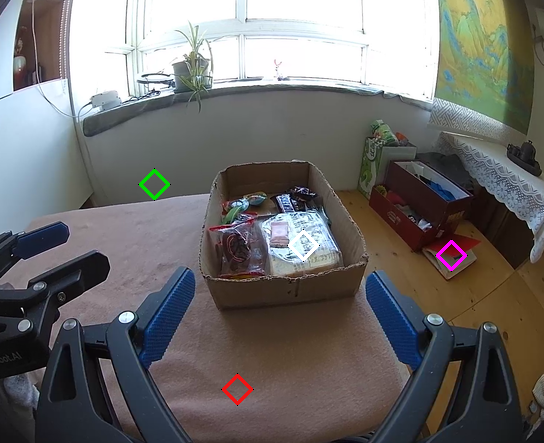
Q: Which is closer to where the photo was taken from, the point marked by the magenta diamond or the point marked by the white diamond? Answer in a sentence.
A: The point marked by the white diamond is the nearer one.
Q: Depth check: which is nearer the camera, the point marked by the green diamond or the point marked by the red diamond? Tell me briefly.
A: The point marked by the red diamond.
